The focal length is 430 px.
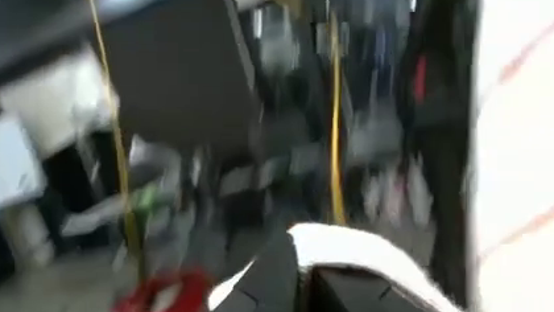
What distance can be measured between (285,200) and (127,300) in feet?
4.32

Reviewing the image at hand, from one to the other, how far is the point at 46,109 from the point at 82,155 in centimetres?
52.7

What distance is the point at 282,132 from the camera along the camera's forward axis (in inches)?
122.86

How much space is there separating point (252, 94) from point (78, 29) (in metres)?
1.52

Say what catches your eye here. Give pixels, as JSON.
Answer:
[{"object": "towel", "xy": [358, 253]}]

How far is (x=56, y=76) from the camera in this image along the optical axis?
3.61 m

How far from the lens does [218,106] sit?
10.700 feet

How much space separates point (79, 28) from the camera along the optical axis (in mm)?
3334

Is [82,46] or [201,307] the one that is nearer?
[201,307]

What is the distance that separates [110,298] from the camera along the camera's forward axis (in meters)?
3.13

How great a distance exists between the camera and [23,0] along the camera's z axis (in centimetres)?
338.0

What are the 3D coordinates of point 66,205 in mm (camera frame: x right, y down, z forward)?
(-2013, 471, 3921)

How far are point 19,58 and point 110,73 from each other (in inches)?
34.57

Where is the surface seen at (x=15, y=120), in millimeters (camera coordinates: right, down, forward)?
(-2406, -324, 3766)

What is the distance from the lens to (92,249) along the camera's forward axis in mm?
4290

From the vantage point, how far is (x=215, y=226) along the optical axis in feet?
11.38

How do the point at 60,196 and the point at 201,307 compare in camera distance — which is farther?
the point at 60,196
